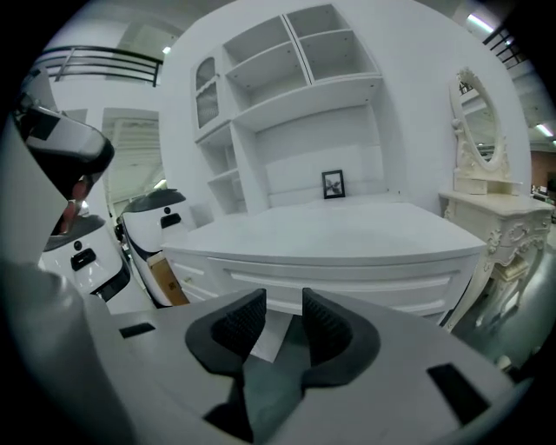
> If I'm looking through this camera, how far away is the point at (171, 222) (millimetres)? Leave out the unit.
851
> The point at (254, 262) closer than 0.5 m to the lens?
yes
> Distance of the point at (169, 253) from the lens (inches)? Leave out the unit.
18.0
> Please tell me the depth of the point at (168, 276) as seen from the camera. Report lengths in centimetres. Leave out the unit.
57.2
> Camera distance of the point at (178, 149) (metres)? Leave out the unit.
1.104
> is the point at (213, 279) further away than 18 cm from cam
yes
